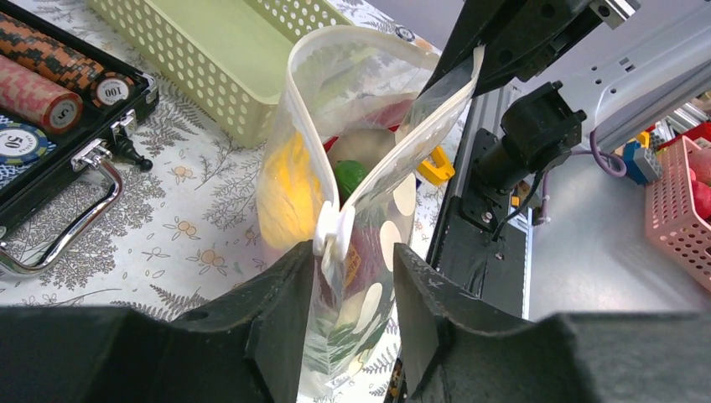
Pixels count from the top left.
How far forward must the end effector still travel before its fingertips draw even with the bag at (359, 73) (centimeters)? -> About 12.8 cm along the axis.
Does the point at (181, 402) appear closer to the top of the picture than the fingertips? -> No.
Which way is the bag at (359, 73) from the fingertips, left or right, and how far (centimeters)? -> Close to 0.3 cm to the right.
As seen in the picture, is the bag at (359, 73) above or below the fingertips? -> The bag at (359, 73) appears above the fingertips in the picture.
